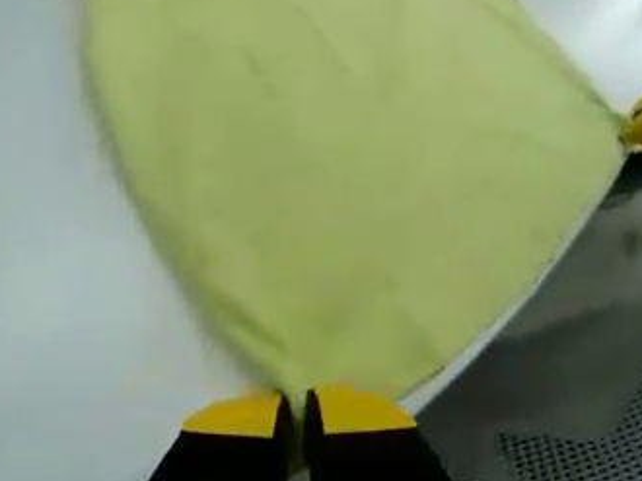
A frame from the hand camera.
| point x=335, y=320 depth (from camera) | 5.6 inches. |
| point x=602, y=8 depth (from camera) | 18.0 inches. |
| point x=211, y=111 depth (from camera) | 6.1 inches. |
| point x=39, y=295 depth (from camera) | 4.4 inches. |
